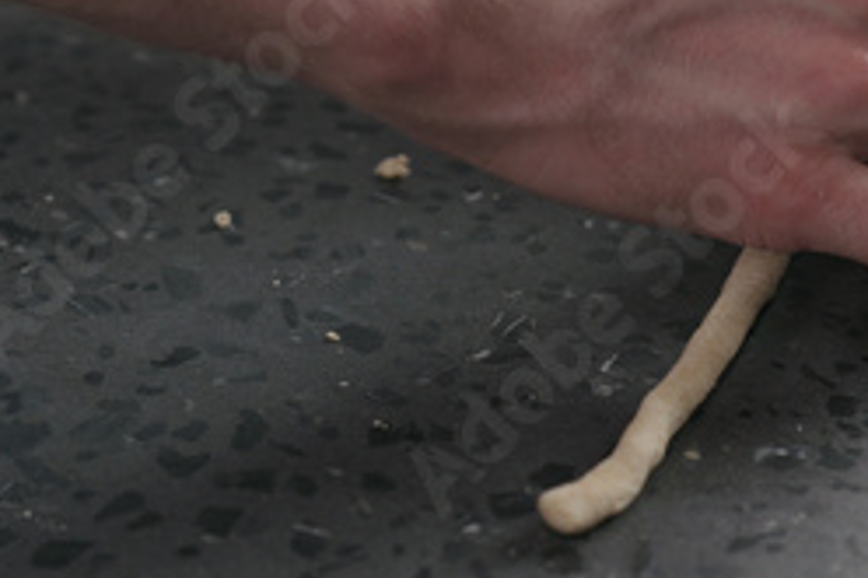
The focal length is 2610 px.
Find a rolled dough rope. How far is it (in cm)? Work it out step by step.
Position in the image: (670, 401)
Edges: (568, 534), (782, 253)
Span in pixels = sqrt((782 - 568)**2 + (534 - 253)**2) = 353 px
Actual span ~ 6.5 cm
Distance from the camera = focal length * actual span / span in pixels = 2610 * 6.5 / 353 = 48.1 cm
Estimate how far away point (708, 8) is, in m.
0.491
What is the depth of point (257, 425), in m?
0.483
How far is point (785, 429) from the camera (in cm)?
48.7
